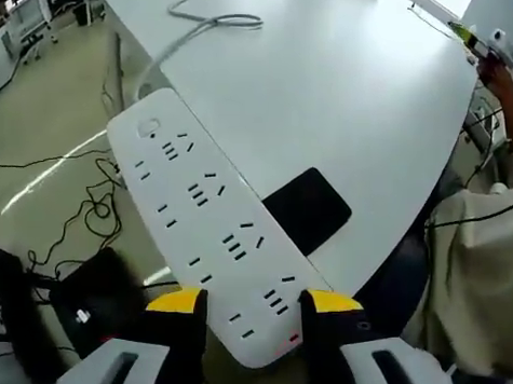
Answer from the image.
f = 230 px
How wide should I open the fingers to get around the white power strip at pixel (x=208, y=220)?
72 millimetres
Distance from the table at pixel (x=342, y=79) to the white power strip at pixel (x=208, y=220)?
231 millimetres
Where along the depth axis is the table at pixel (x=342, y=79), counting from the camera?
240 millimetres
